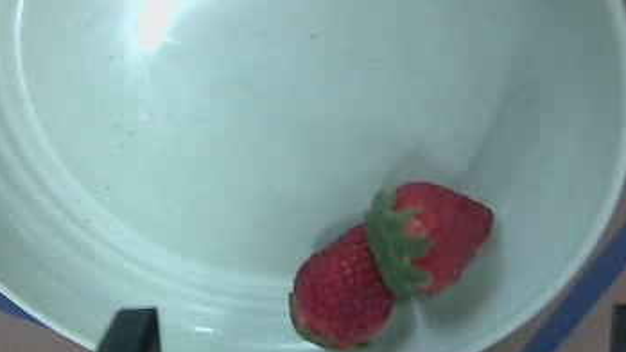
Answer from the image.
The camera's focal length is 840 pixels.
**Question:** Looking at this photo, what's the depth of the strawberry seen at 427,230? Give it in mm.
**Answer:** Around 221 mm.

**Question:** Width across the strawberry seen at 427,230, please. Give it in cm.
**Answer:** 3.1 cm wide.

